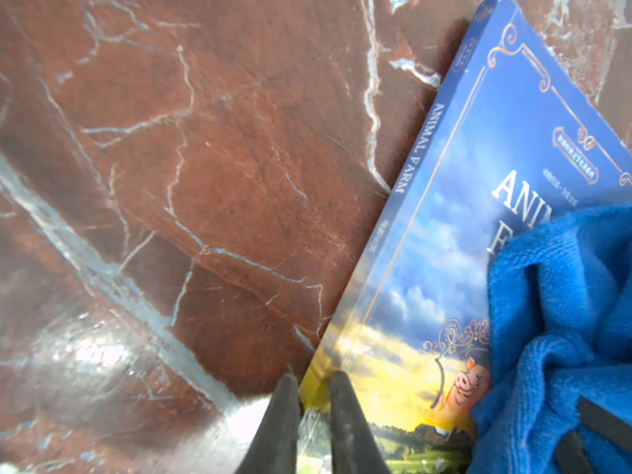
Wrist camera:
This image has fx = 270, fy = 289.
Q1. Is the target, the bright blue cloth near (593, 307), left or right of where the fingers are?
A1. Right.

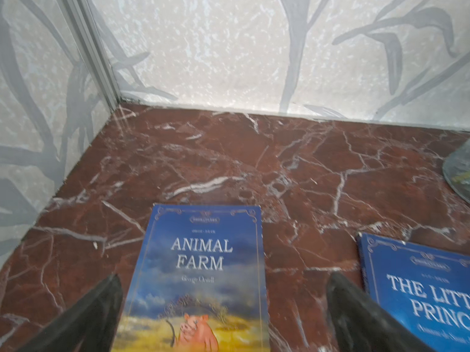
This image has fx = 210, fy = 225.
Q2. Is the target, the Little Prince near (439, 302), left or right of where the fingers are?
A2. Right.

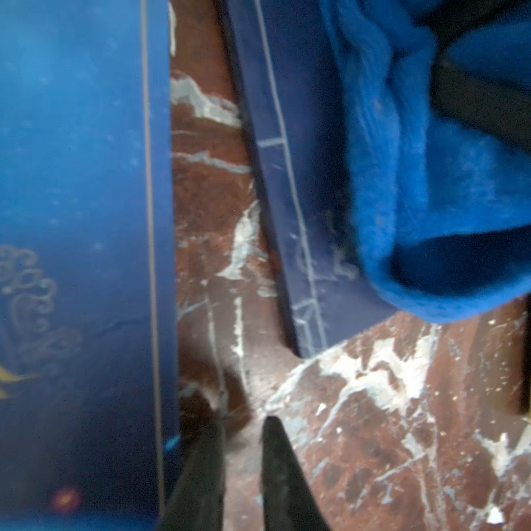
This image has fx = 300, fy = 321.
Q3. Is the target, the dark navy book near (307, 206), left or right of where the fingers are?
A3. Right.

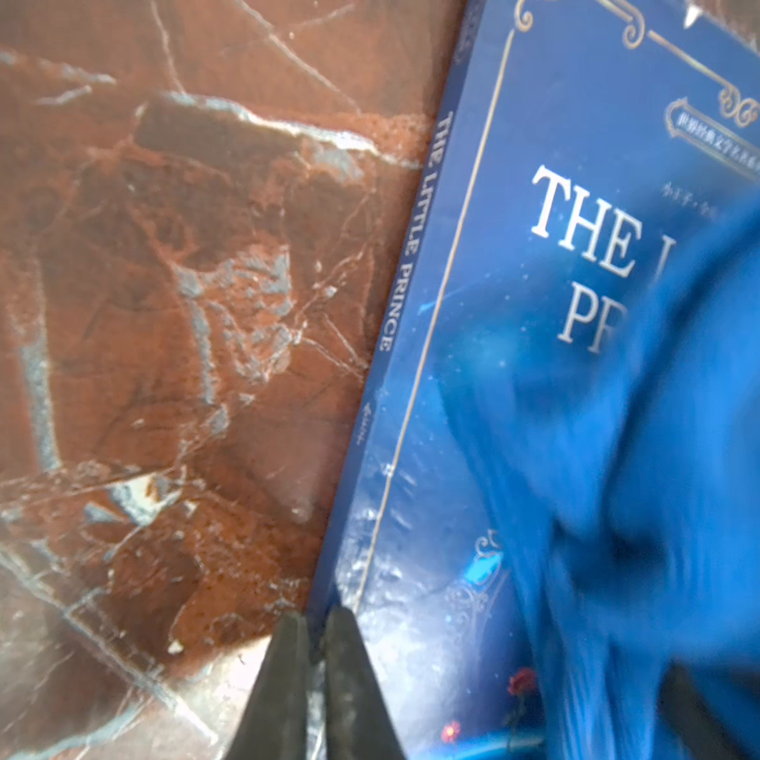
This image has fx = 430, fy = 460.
Q4. Is the target, the book near (491, 302), left or right of where the fingers are?
A4. Right.

